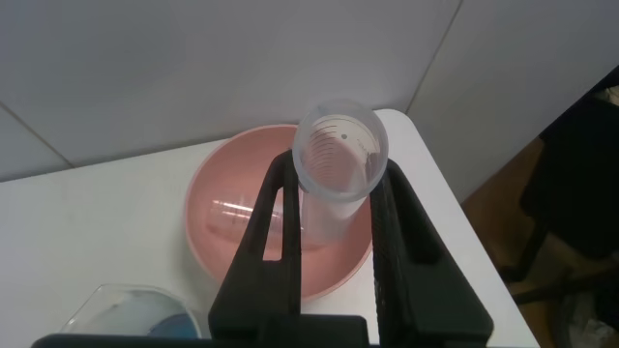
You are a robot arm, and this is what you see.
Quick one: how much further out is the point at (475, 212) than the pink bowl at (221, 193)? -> Roughly 0.754 m.
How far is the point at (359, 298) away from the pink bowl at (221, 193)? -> Roughly 0.152 m.
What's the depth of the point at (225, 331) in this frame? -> Roughly 0.066 m.
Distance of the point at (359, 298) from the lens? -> Roughly 0.279 m.
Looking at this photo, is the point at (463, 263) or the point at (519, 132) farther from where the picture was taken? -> The point at (519, 132).
